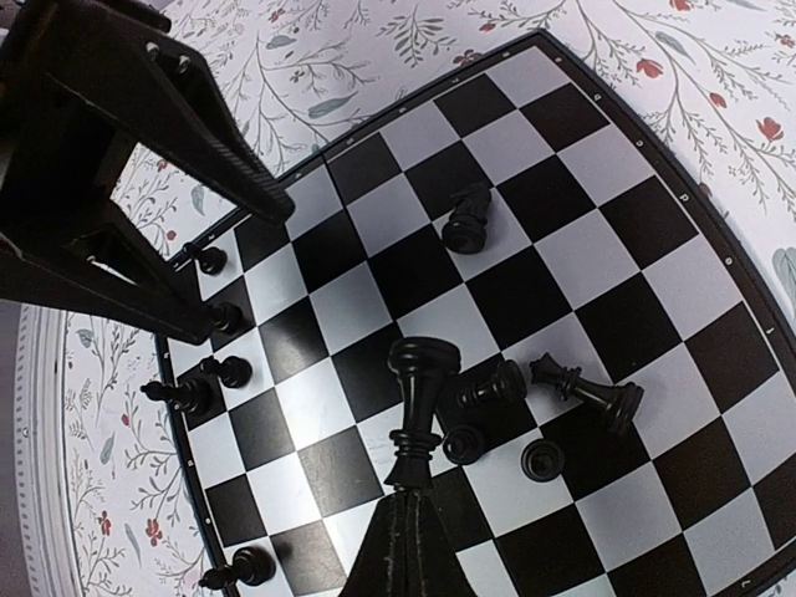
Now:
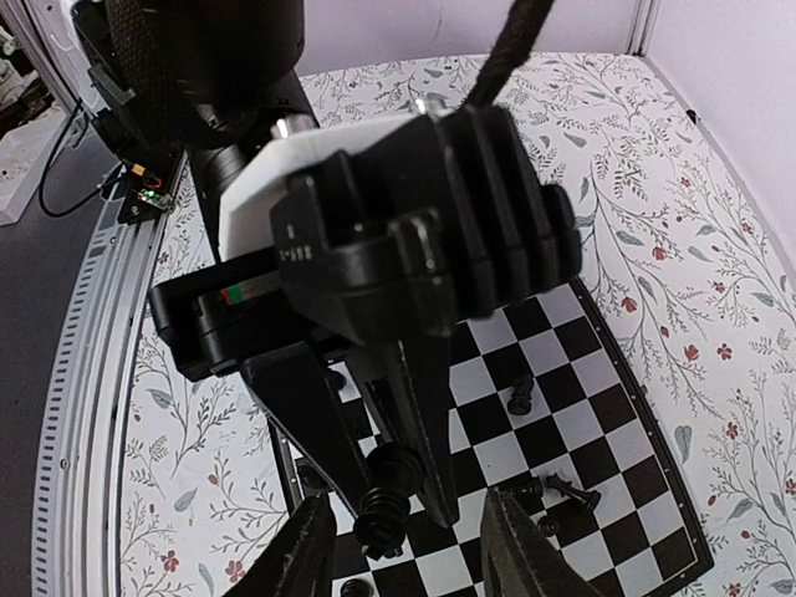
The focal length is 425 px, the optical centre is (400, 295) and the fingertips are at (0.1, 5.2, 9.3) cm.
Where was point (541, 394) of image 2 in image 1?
[510, 214]
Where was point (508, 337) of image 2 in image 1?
[445, 138]
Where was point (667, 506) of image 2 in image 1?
[778, 404]
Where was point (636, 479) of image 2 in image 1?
[713, 353]
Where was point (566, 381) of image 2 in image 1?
[553, 184]
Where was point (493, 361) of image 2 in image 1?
[421, 176]
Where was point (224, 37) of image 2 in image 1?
out of view
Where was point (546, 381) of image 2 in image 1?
[516, 190]
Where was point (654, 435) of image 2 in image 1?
[738, 266]
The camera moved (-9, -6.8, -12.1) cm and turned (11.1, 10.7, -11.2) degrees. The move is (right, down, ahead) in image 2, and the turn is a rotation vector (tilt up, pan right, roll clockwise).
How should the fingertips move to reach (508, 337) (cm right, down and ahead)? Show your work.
Match in image 1: (445, 138)
Lens distortion: small
Without the rotation = (445, 138) rotated by (-11.1, -10.7, 11.2) degrees = (386, 230)
Disparity in x = 386 - 508 = -122 px
Pixels from centre = 386 - 400 = -14 px
Depth = (focal length * move right - pixels from centre * move ahead) / disparity = (425 * (-9) - (-14) * (-12.1)) / (-122) = (-3825 - 169.4) / (-122) = -3994.4 / (-122) = 32.7 cm
Right of the camera: about 8.5 cm
Down from the camera: about 3.3 cm
From the fingertips = (right, down, depth) - fingertips = (8.5, 3.3, 32.7) - (0.1, 5.2, 9.3) = (8.4, -1.9, 23.4) cm
If I closed now, would that point be between the fingertips? no
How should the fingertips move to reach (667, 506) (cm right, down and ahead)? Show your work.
Match in image 1: (778, 404)
Lens distortion: too large to triangulate
Depth: about 24.3 cm
Right of the camera: about 19.7 cm
Down from the camera: about 15.6 cm
From the fingertips = (right, down, depth) - fingertips = (19.7, 15.6, 24.3) - (0.1, 5.2, 9.3) = (19.6, 10.4, 15.0) cm
If I closed now, would that point be between the fingertips? no
